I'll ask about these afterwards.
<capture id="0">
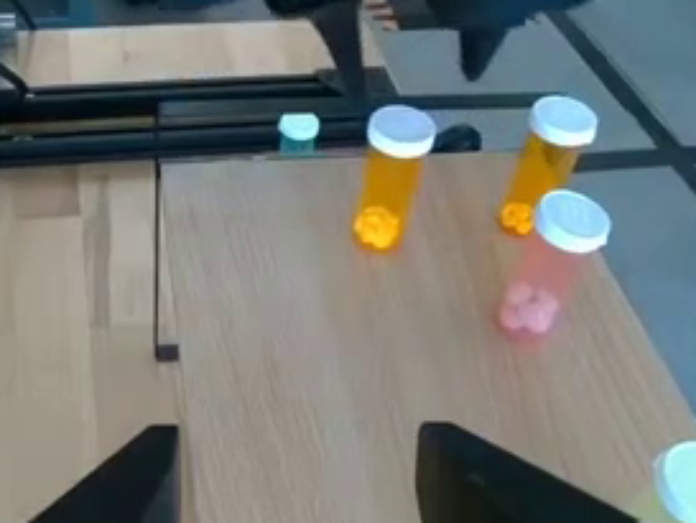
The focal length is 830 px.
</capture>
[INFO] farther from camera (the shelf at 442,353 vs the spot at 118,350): the spot at 118,350
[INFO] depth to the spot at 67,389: 46 cm
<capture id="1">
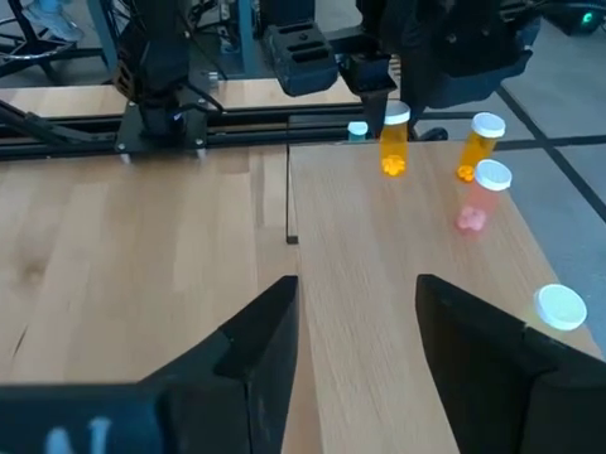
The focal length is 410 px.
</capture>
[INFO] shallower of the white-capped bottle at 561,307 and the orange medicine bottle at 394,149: the white-capped bottle
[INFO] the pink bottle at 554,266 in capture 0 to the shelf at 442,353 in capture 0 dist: 5 cm
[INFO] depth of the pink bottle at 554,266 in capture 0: 32 cm
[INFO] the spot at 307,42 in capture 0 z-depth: 77 cm
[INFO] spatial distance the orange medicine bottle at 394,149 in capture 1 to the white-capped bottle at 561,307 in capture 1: 17 cm
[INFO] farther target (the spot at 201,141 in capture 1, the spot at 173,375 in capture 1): the spot at 201,141 in capture 1
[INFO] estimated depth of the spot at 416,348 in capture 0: 33 cm
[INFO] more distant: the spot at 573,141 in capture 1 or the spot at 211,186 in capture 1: the spot at 573,141 in capture 1
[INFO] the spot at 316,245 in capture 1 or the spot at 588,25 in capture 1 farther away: the spot at 588,25 in capture 1
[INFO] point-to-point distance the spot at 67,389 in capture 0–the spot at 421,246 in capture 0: 23 cm
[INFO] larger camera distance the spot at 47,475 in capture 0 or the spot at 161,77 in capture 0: the spot at 161,77 in capture 0
